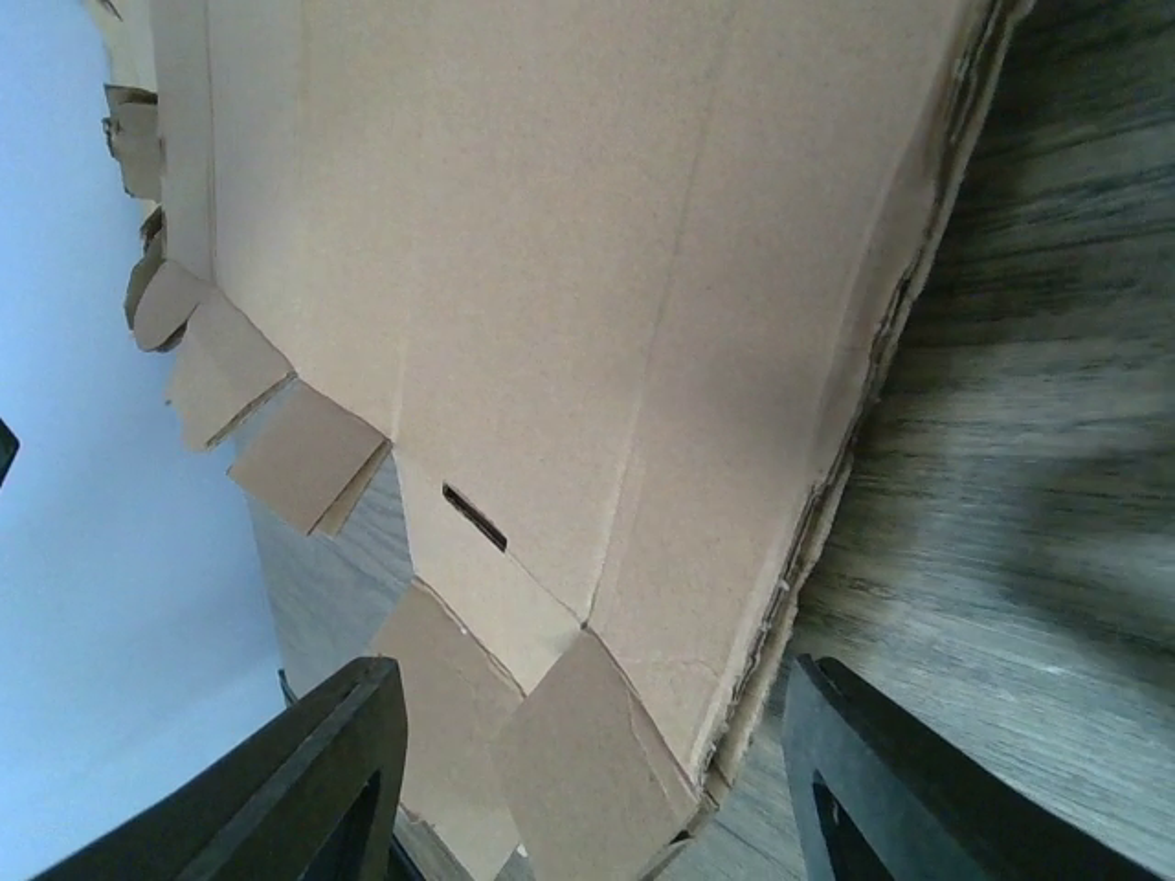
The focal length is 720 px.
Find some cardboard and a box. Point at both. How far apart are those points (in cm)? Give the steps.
Cardboard: at (313, 448), depth ~ 22.3 cm
Box: at (593, 256), depth ~ 13.8 cm
Difference in the image plane ~ 9.5 cm
Depth difference = 22.3 - 13.8 = 8.5 cm
Distance = sqrt(difference in the image plane**2 + depth difference**2) = sqrt(9.5**2 + 8.5**2) = 12.7 cm
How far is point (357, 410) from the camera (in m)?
0.224
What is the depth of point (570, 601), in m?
0.164
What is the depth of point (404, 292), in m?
0.192
